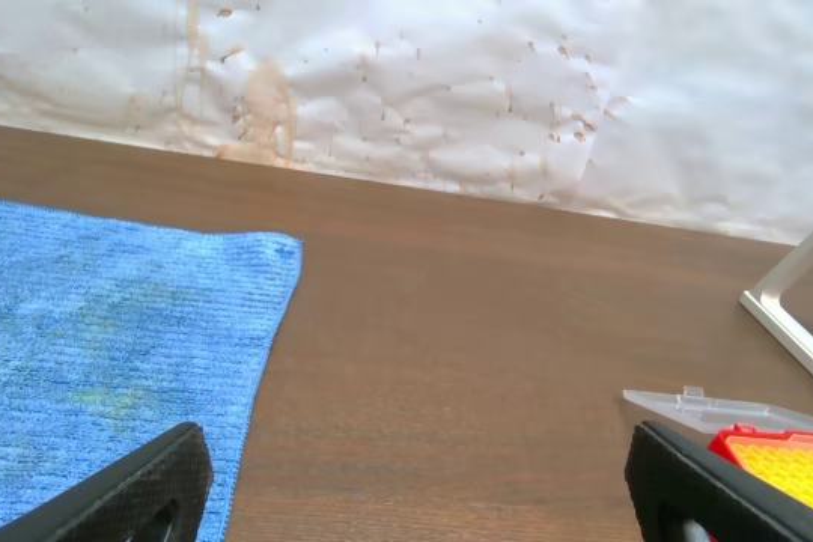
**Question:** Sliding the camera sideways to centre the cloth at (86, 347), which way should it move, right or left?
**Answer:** Left

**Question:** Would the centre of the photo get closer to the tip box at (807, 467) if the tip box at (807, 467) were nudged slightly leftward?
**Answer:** Yes

